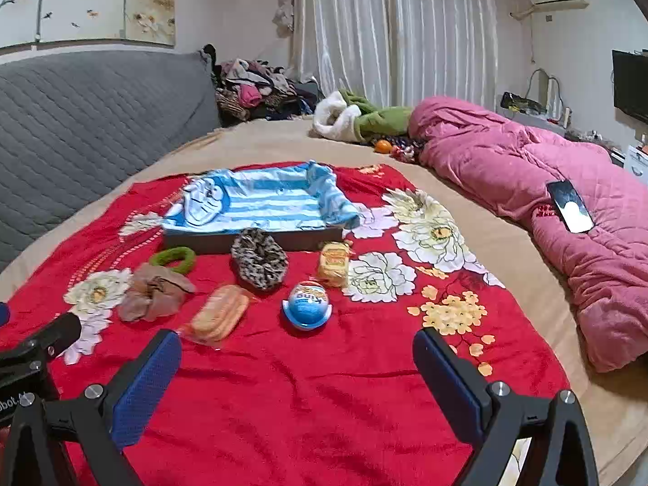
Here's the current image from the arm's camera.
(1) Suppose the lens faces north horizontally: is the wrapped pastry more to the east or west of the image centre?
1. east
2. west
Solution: 2
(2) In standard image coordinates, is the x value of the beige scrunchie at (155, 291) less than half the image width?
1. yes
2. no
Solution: 1
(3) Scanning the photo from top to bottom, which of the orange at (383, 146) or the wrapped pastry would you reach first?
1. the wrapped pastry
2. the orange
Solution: 2
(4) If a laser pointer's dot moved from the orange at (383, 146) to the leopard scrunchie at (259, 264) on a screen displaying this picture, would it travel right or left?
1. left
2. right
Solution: 1
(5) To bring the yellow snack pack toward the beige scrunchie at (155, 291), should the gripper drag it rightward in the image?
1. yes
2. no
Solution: 2
